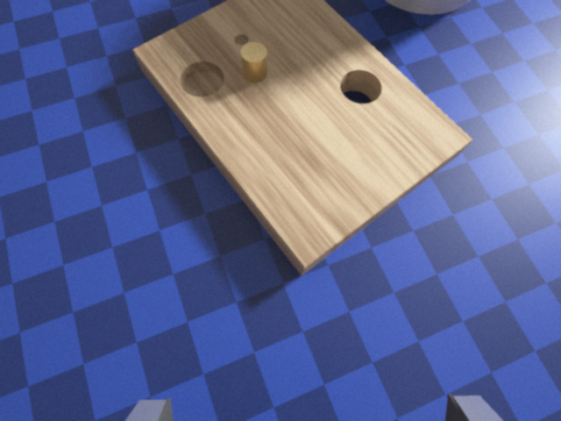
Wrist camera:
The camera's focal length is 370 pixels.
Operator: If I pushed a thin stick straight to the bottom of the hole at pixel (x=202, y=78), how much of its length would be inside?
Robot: about 0.008 m
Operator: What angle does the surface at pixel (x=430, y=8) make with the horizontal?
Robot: about 79 deg
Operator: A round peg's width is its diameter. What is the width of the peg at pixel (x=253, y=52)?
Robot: about 0.012 m
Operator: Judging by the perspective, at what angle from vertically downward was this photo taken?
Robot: about 21 deg
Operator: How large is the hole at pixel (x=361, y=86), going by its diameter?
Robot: about 0.021 m
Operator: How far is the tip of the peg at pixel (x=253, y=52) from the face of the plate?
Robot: about 0.014 m
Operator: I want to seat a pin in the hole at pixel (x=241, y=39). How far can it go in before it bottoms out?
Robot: about 0.003 m
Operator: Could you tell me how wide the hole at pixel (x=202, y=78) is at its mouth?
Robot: about 0.022 m
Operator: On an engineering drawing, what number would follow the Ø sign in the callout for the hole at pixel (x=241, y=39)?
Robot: about 0.007 m
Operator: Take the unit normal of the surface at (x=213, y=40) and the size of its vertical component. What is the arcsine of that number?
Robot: about 90 deg
